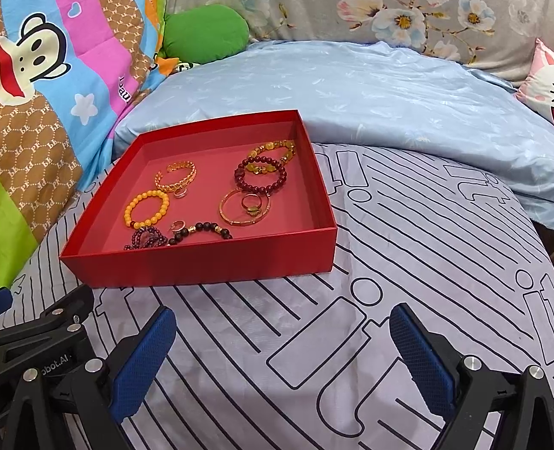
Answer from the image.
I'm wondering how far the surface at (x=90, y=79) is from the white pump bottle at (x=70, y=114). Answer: no white pump bottle in view
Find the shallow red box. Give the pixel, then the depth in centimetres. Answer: (x=205, y=262), 18.8 cm
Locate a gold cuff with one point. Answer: (x=176, y=175)
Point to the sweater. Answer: not visible
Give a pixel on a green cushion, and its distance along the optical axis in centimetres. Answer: (x=207, y=31), 75.7 cm
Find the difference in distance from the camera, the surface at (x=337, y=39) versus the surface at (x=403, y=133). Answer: 53.7 cm
